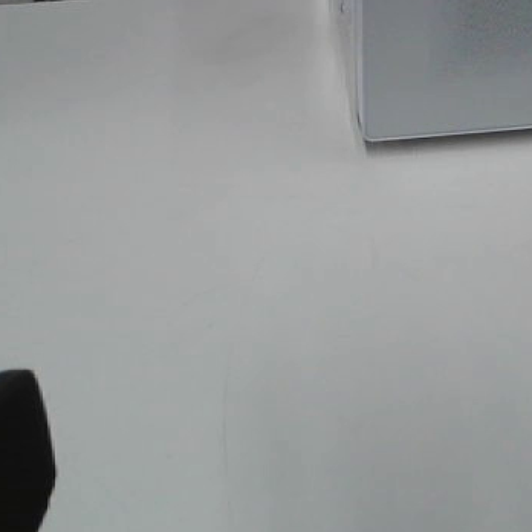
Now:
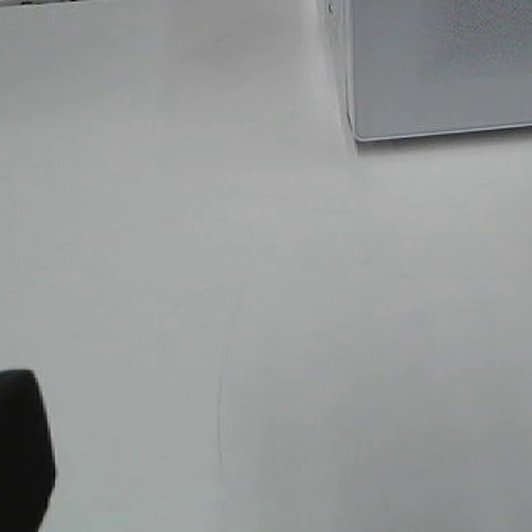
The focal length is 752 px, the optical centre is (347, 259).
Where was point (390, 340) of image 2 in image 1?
[398, 340]
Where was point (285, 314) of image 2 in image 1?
[293, 313]
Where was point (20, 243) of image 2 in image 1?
[31, 240]
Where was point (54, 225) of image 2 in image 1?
[64, 222]
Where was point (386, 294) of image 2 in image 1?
[394, 294]
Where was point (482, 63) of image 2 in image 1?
[493, 64]
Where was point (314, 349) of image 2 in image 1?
[322, 348]
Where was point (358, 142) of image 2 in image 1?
[368, 143]
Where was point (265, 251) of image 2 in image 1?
[274, 250]
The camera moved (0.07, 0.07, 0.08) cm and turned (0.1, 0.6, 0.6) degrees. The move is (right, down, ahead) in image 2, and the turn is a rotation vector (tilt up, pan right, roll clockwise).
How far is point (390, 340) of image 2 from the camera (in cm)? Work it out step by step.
Same point in image 1: (398, 340)
Lens distortion: small
With the camera's turn undone = (398, 340) rotated by (-0.1, -0.6, -0.6) degrees = (391, 341)
Shift in x = 391 - 390 = 1 px, too small to triangulate
Depth by eye ≈ 44.0 cm
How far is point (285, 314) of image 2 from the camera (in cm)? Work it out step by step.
Same point in image 1: (293, 313)
Lens distortion: small
With the camera's turn undone = (293, 313) rotated by (-0.1, -0.6, -0.6) degrees = (286, 315)
Shift in x = 286 - 285 = 1 px, too small to triangulate
Depth by eye ≈ 45.6 cm
